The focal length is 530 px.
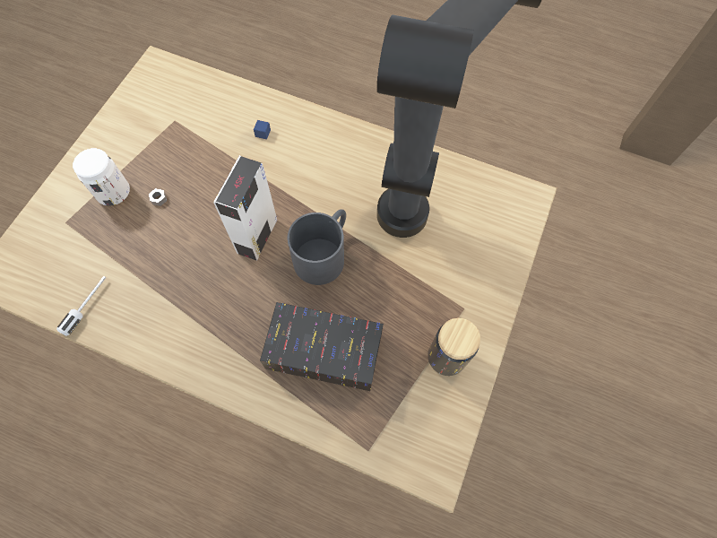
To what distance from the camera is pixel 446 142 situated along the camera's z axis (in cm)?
216.3

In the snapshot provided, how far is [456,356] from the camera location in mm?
742

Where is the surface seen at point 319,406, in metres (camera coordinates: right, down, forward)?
(-0.060, 0.212, 0.824)

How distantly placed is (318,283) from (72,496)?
1271mm

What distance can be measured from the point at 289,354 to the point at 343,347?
8.2 cm

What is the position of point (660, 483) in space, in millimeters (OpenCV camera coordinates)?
(938, 667, 1659)

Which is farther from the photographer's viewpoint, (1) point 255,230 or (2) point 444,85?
(1) point 255,230

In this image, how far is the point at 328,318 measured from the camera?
2.690 ft

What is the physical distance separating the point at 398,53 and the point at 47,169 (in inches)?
81.02

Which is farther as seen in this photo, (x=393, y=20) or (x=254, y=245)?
(x=254, y=245)

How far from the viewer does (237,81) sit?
1.080m

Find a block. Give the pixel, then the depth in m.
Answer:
[262,129], 1.004 m

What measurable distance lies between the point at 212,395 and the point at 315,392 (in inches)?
6.26

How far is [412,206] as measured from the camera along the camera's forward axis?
0.883 metres

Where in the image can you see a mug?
(316, 246)

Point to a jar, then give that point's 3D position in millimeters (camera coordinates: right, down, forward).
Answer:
[101, 177], at (-426, -152, 885)

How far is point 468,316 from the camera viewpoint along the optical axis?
2.912 ft

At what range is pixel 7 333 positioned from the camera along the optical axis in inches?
71.77

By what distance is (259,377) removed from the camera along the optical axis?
84.3 cm

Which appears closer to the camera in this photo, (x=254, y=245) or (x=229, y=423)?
(x=254, y=245)
